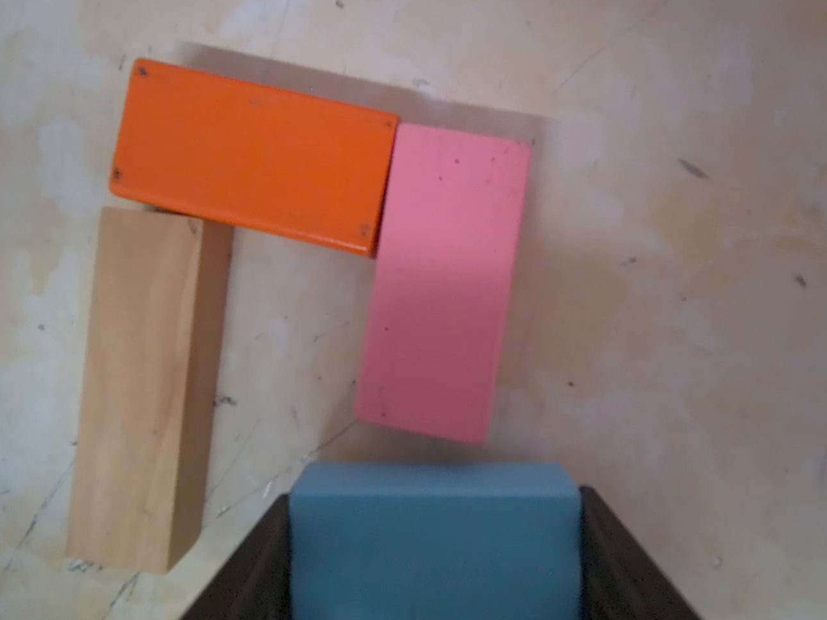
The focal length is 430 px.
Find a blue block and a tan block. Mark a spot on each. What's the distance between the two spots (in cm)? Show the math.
Blue block: at (435, 550), depth ≈ 8.1 cm
Tan block: at (144, 386), depth ≈ 9.7 cm
Gap in the image plane ≈ 7.0 cm
Depth gap = 9.7 - 8.1 = 1.6 cm
Distance = √(gap in the image plane² + depth gap²) = √(7.0² + 1.6²) = 7.2 cm
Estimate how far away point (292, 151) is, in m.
0.093
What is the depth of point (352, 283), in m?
0.107
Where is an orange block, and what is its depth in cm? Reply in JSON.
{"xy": [252, 155], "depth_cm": 9.4}
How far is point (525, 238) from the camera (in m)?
0.105
